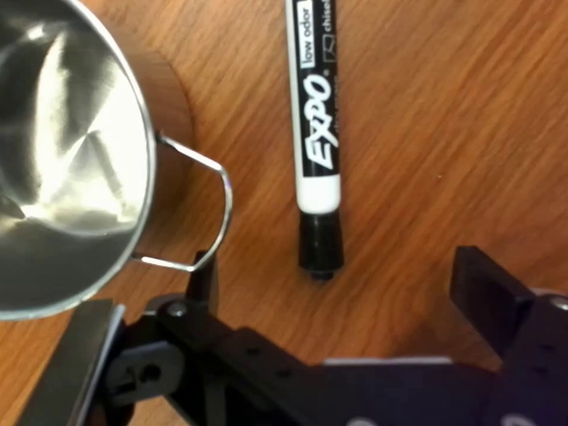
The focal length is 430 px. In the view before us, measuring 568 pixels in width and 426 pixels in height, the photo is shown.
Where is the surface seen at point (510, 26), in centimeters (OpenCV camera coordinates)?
(8.3, -6.8, 16.4)

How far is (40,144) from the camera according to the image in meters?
0.179

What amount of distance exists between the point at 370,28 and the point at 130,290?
146mm

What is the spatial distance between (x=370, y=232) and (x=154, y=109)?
0.101m

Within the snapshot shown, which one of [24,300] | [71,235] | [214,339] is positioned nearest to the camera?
[214,339]

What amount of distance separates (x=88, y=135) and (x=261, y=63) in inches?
3.08

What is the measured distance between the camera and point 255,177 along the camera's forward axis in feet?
0.582

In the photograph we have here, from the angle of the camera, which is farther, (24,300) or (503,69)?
(503,69)

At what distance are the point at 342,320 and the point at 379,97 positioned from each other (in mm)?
94

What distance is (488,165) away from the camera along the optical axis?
0.573 feet

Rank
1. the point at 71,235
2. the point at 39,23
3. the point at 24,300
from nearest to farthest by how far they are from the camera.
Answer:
1. the point at 24,300
2. the point at 39,23
3. the point at 71,235

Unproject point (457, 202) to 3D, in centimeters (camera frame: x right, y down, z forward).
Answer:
(6.9, -0.4, 17.8)

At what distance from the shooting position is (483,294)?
14.5cm

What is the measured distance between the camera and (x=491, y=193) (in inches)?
6.97

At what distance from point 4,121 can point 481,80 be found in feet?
0.629

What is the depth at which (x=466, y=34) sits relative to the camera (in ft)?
0.540

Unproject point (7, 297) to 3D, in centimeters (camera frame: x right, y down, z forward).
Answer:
(-8.6, 2.6, 13.1)

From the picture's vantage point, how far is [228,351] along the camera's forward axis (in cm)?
9.0

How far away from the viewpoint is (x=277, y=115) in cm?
17.2

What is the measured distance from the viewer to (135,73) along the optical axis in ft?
0.365

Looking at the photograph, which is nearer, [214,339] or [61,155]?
[214,339]
